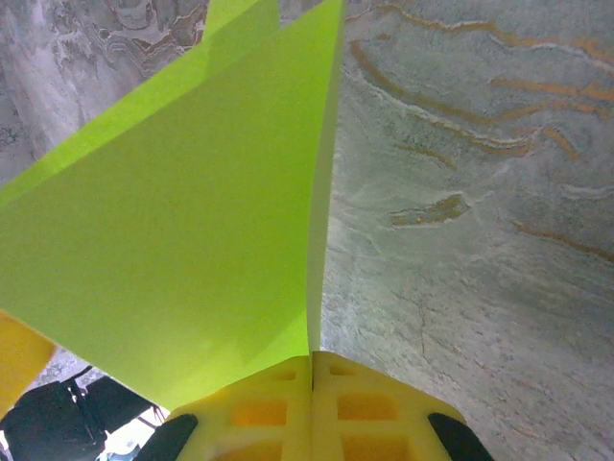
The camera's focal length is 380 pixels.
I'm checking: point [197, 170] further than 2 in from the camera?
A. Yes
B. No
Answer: A
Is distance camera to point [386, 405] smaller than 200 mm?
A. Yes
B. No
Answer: A
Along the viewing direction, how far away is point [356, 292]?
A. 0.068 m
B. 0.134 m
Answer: B
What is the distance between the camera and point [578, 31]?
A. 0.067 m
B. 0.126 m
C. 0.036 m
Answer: A
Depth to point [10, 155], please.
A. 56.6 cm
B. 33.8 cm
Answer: A
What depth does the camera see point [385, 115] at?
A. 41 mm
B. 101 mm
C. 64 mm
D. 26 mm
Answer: B
